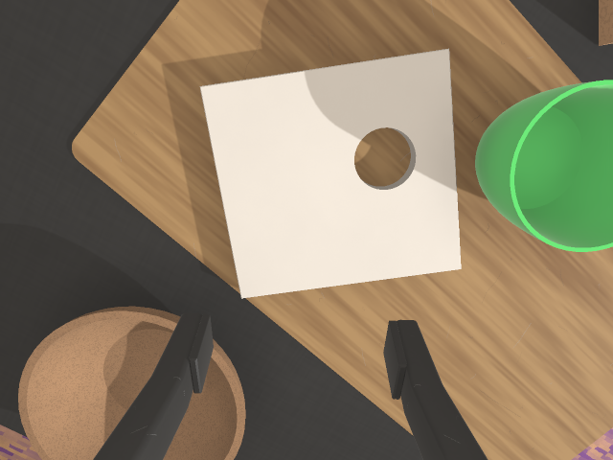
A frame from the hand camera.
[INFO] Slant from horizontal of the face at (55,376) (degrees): 58
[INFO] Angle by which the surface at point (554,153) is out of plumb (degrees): 90
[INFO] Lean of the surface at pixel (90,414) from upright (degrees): 45
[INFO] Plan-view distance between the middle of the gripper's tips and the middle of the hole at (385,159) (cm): 7
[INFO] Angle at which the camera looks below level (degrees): 75
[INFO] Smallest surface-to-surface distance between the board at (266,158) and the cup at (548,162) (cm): 1
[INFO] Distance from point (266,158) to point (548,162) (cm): 17
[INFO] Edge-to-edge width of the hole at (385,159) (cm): 4
